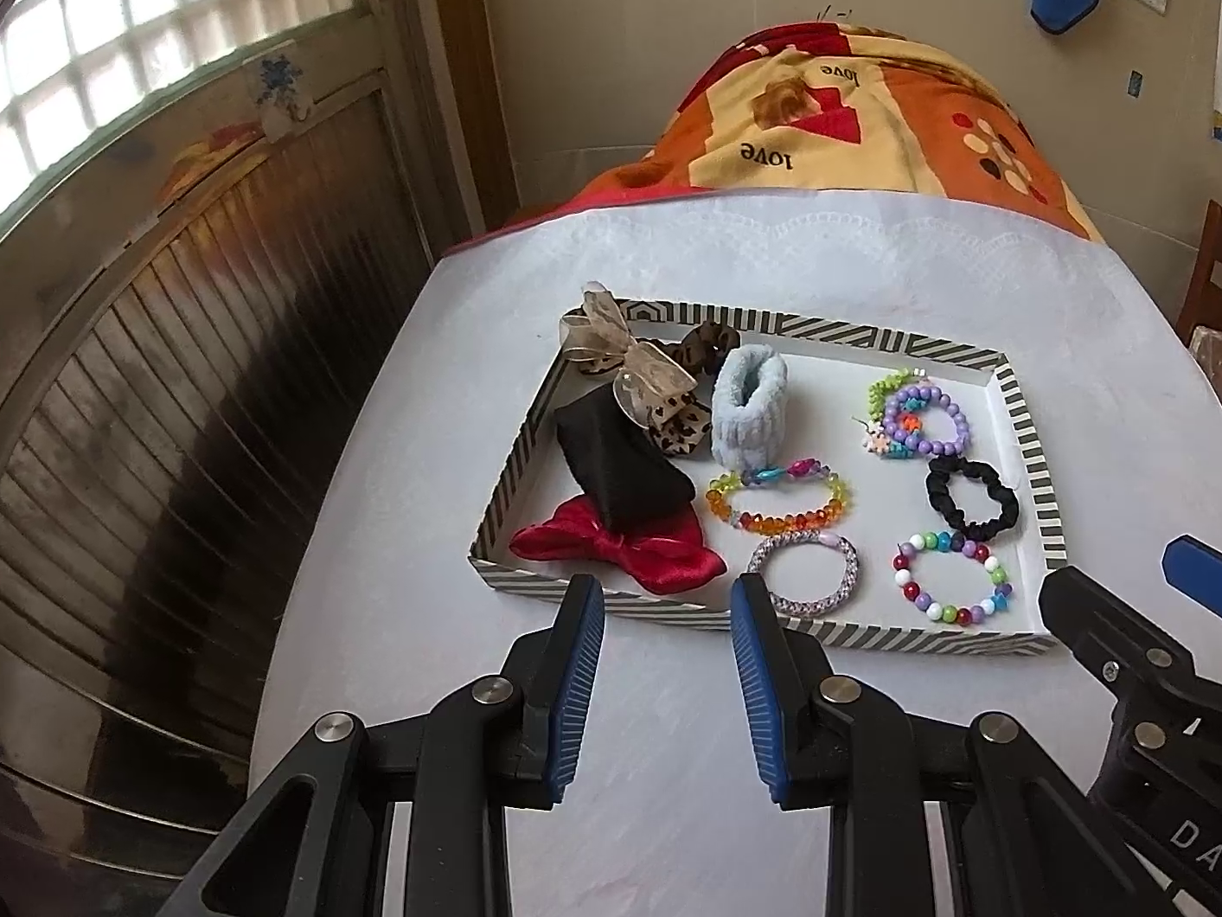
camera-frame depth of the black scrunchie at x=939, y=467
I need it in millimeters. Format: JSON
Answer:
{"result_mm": 314}
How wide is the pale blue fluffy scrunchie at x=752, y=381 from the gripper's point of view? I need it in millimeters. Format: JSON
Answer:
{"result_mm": 43}
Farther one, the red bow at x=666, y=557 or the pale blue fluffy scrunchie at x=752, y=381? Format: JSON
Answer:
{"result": "pale blue fluffy scrunchie"}
